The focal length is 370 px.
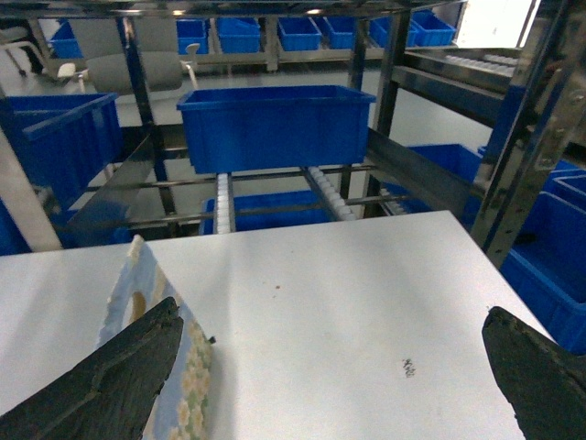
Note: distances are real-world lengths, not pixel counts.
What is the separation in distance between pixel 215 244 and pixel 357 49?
0.814 meters

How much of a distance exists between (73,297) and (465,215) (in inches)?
24.03

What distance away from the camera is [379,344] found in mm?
368

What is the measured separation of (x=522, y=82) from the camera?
502mm

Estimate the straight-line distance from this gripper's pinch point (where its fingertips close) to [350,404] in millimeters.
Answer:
256

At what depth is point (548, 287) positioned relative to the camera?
29.36 inches

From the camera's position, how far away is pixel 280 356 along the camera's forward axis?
0.356m

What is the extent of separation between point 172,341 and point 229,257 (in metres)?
0.383

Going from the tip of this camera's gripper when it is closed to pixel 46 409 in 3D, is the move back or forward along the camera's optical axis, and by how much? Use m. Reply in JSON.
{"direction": "back", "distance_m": 0.039}

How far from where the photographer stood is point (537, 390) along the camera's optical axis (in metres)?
0.080

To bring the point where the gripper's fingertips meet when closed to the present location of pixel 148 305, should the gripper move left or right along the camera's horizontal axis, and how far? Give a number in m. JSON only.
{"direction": "left", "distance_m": 0.114}

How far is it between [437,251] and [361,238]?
10.1cm

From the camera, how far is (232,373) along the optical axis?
340mm

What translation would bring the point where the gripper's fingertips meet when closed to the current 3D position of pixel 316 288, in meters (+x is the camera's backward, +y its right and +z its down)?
(-0.329, 0.009, 0.048)

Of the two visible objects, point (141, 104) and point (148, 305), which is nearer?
point (148, 305)

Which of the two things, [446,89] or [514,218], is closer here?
[514,218]

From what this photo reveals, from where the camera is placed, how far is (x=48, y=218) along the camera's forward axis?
1.489ft

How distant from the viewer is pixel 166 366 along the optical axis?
92 millimetres

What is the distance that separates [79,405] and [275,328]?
329 mm

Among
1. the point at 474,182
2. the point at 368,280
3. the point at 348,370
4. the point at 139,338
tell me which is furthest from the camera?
the point at 474,182

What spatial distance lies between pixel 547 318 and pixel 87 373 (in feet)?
2.962

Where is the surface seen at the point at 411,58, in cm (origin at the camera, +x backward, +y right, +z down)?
(-100.8, 30.7, -47.3)

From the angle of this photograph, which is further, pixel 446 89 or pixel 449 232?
pixel 446 89

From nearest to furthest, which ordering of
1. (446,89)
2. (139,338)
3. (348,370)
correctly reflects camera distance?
(139,338)
(348,370)
(446,89)

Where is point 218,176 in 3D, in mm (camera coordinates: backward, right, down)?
(-881, -199, -126)

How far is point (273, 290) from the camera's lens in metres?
0.427

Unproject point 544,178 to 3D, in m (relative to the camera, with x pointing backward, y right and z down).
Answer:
(-0.584, 0.391, -0.081)
